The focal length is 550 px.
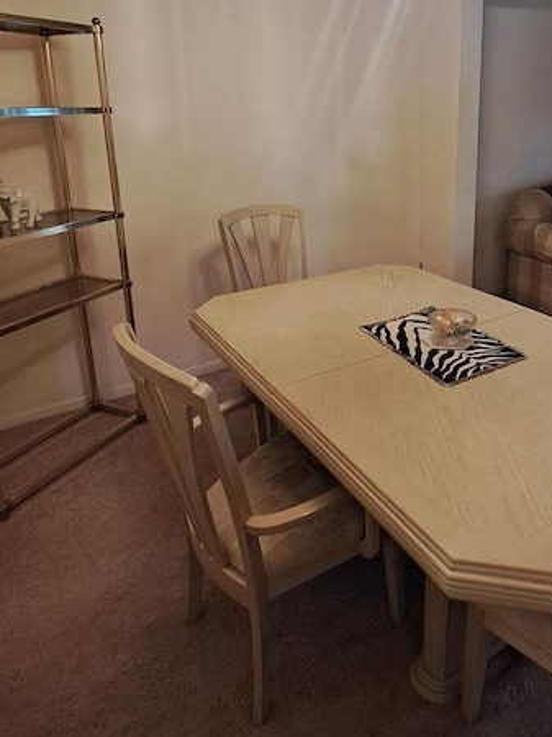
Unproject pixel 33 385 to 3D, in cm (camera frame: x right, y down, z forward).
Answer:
(-109, 3, 280)

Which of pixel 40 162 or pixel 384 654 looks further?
pixel 40 162

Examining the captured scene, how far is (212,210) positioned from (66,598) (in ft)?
5.77

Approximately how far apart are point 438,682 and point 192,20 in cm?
270

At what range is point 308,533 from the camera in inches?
57.4

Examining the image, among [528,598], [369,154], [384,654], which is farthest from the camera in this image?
[369,154]

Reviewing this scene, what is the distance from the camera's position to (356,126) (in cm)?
298

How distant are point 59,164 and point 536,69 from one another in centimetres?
321

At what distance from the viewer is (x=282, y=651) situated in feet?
5.63

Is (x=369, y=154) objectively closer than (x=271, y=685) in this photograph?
No

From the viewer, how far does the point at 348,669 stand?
164 centimetres

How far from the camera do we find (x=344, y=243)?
327 centimetres

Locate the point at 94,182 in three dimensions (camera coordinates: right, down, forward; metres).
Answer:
(-0.83, -0.89, 2.56)

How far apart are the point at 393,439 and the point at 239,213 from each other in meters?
1.64

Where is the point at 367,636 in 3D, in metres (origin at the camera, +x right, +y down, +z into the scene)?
(0.28, 0.72, 1.71)

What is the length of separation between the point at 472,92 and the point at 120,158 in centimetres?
200

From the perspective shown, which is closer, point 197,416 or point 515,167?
point 197,416

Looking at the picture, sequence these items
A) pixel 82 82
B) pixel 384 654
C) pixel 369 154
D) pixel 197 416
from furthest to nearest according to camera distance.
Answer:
pixel 369 154, pixel 82 82, pixel 384 654, pixel 197 416

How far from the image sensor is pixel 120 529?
2202 millimetres

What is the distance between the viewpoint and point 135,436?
8.90 feet

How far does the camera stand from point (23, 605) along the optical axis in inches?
77.9

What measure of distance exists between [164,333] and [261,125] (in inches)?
47.6

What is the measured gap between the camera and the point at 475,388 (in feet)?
4.53
